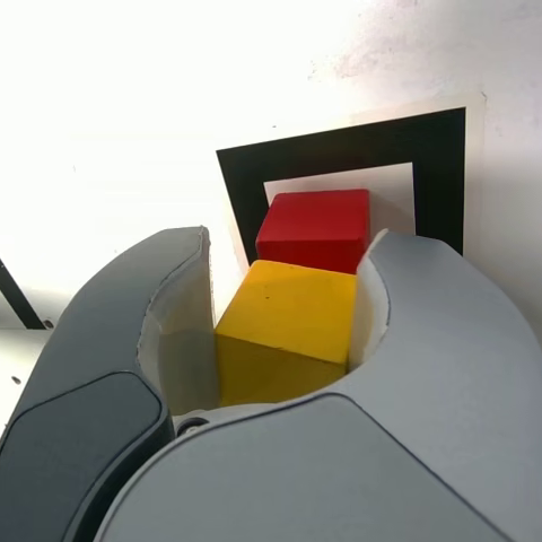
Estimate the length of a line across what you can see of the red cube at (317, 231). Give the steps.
Actual size ≈ 4.1 cm
Opposite edges: (260, 231), (369, 231)
Apparent size = 369 − 260 = 109 px
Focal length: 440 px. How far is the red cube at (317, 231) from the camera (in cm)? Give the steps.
Depth = focal length × actual size / apparent size = 440 × 4.1 / 109 = 16.6 cm
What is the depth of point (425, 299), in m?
0.077
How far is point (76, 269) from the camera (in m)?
0.273
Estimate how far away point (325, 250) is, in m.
0.164
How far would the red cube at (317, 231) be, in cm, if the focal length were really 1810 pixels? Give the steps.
Depth = focal length × actual size / apparent size = 1810 × 4.1 / 109 = 68.1 cm
